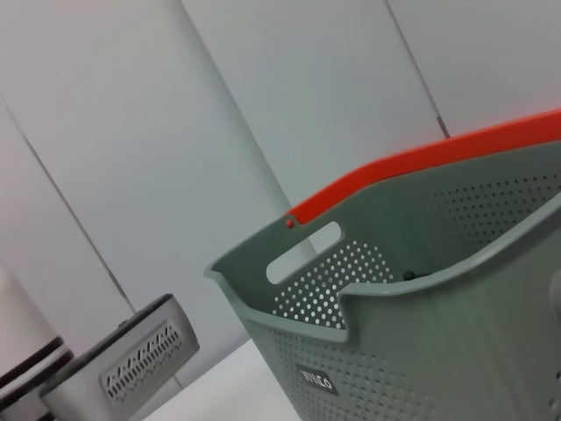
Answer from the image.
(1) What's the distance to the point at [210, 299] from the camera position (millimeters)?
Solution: Close to 860 millimeters.
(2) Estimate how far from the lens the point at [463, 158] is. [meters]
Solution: Its depth is about 0.530 meters.
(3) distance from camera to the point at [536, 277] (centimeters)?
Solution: I'd say 27.2 centimeters.
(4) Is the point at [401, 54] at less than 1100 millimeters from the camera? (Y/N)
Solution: Y.
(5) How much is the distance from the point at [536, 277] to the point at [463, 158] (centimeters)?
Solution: 27.7 centimeters or so.
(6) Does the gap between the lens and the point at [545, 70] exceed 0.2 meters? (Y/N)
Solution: Y.
